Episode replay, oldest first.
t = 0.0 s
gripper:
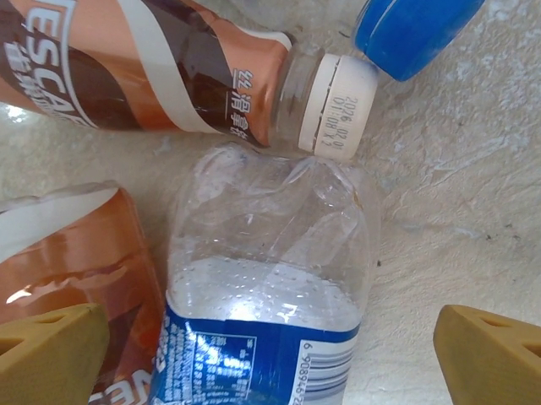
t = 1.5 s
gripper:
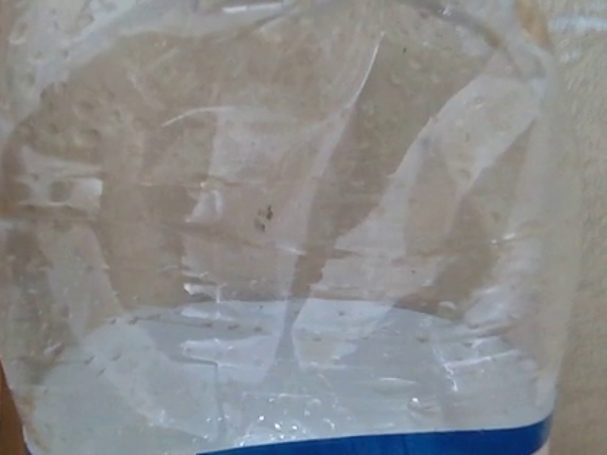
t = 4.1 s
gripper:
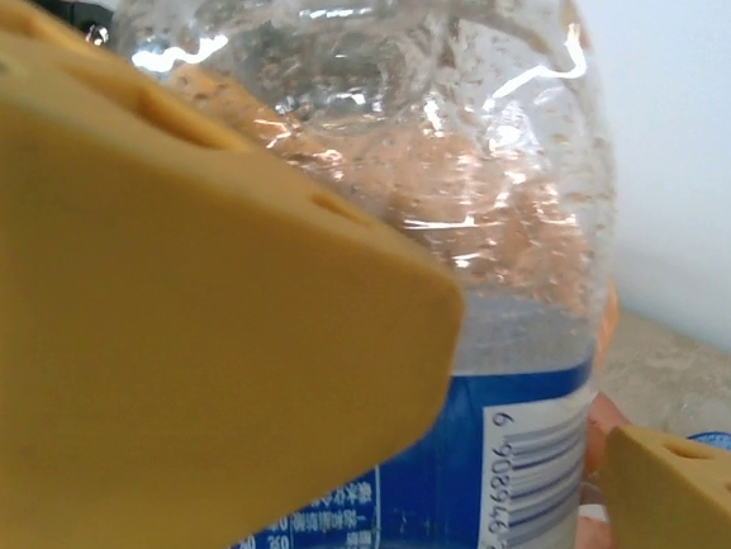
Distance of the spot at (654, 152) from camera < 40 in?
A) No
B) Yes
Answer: B
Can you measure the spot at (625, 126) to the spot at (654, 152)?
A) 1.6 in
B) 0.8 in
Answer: A
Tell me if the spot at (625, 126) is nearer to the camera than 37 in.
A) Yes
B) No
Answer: A
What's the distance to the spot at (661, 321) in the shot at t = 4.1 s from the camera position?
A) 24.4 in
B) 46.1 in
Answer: A
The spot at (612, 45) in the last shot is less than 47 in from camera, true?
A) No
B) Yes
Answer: B
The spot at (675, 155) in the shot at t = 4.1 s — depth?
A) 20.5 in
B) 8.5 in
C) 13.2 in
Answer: A
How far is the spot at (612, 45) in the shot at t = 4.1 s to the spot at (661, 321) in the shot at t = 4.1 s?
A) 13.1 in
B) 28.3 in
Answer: A
